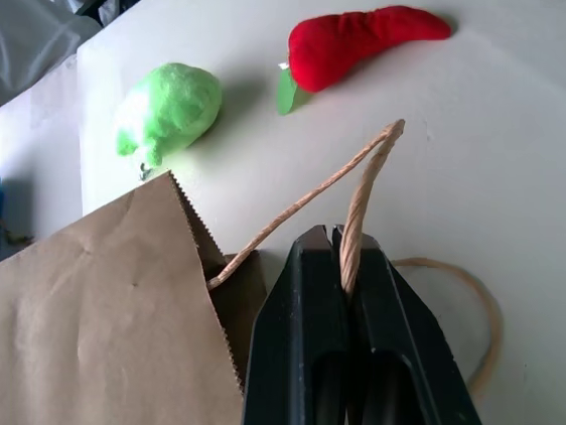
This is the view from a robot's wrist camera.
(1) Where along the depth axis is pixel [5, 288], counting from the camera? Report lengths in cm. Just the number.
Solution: 16.9
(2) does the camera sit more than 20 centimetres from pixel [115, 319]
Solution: No
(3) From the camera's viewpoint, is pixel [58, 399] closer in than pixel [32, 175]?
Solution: Yes
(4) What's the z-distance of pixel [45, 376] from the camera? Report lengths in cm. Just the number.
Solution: 13.6
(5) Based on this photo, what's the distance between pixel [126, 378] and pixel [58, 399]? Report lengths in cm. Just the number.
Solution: 2.9
